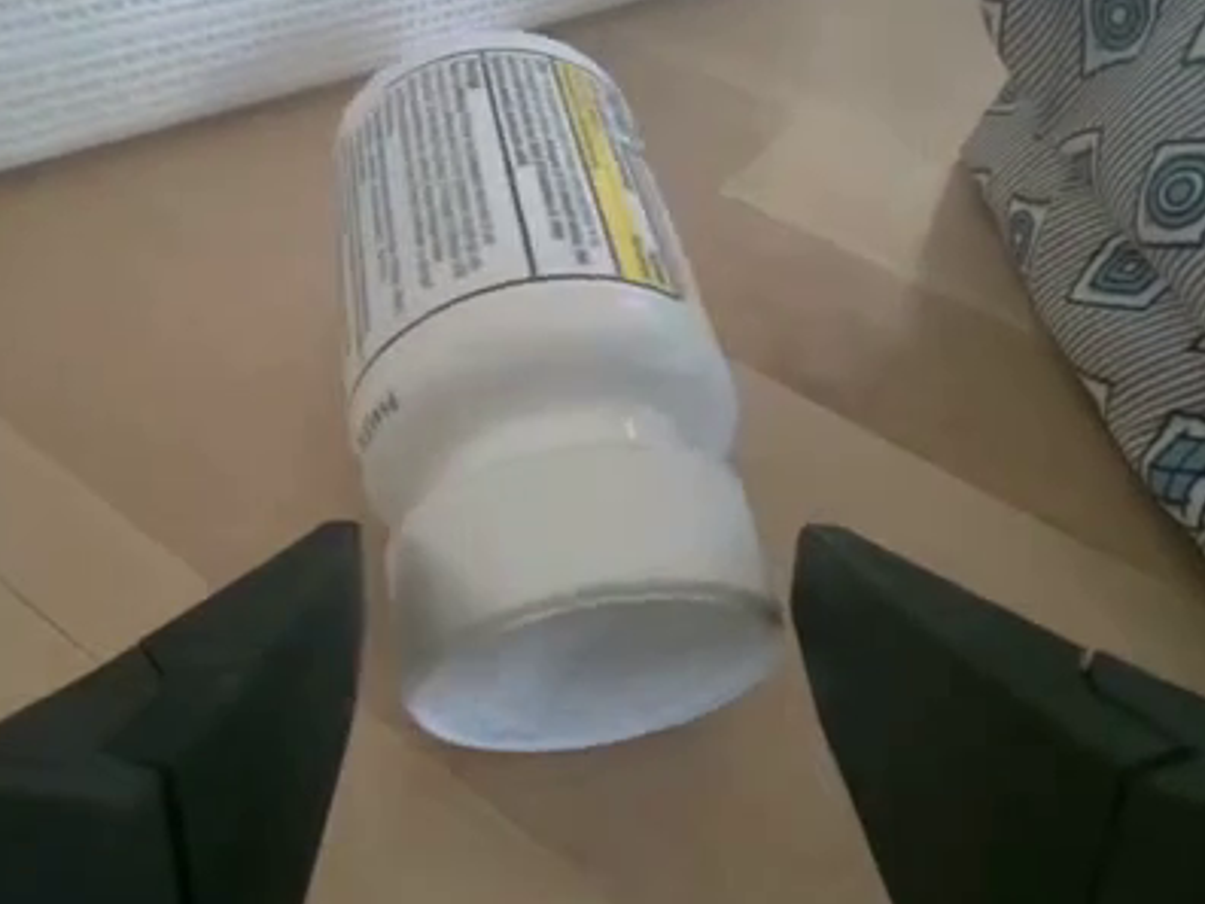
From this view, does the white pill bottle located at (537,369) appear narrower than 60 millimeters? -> Yes.
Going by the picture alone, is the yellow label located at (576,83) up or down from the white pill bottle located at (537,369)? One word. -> up
